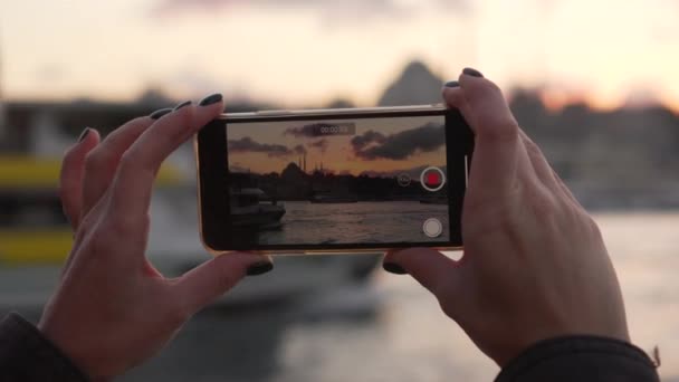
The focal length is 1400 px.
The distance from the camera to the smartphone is 725 millimetres.
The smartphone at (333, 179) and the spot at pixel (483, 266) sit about 145 millimetres from each other.
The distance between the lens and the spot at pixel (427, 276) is 639 millimetres.
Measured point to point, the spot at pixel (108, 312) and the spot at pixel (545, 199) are 197 millimetres apart.
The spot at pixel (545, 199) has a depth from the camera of 609 millimetres.
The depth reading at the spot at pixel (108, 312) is 611 millimetres.
